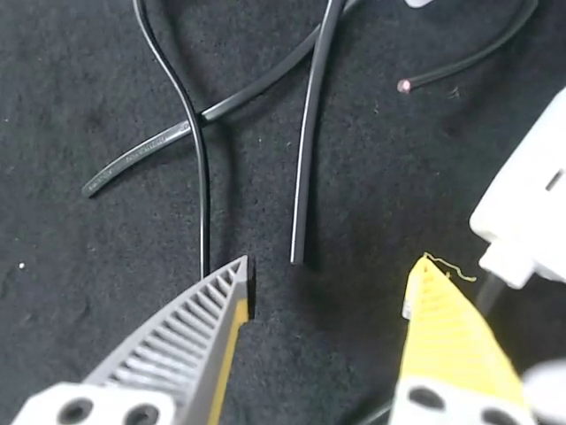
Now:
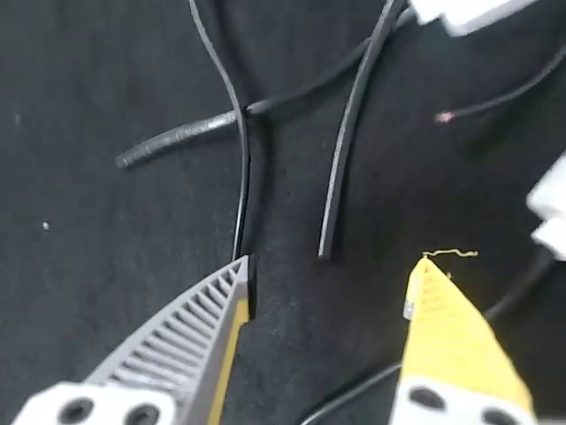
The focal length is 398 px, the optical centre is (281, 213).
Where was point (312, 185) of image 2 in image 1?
[280, 188]
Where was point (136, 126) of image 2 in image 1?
[98, 151]
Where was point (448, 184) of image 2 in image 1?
[425, 168]
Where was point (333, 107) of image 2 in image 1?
[293, 103]
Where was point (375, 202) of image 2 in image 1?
[348, 198]
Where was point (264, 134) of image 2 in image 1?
[225, 141]
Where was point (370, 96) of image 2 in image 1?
[329, 86]
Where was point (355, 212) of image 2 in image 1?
[327, 212]
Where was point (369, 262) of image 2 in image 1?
[349, 265]
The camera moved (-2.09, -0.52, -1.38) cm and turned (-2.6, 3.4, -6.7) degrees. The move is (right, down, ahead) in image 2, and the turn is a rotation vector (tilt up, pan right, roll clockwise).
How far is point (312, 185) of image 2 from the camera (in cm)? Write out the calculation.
Same point in image 1: (280, 188)
Lens distortion: small
With the camera's turn undone = (280, 188) rotated by (2.6, -3.4, 6.7) degrees = (260, 168)
Shift in x = 260 - 312 = -52 px
Pixels from centre = 260 - 281 = -21 px
Depth = (focal length * move right - pixels from centre * move ahead) / shift = (398 * (-2.09) - (-21) * (-1.38)) / (-52) = (-831.82 - 28.98) / (-52) = -860.8 / (-52) = 16.6 cm
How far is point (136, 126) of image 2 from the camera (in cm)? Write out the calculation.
Same point in image 1: (98, 151)
Lens distortion: small
With the camera's turn undone = (98, 151) rotated by (2.6, -3.4, 6.7) degrees = (77, 107)
Shift in x = 77 - 136 = -59 px
Pixels from centre = 77 - 281 = -204 px
Depth = (focal length * move right - pixels from centre * move ahead) / shift = (398 * (-2.09) - (-204) * (-1.38)) / (-59) = (-831.82 - 281.52) / (-59) = -1113.34 / (-59) = 18.9 cm
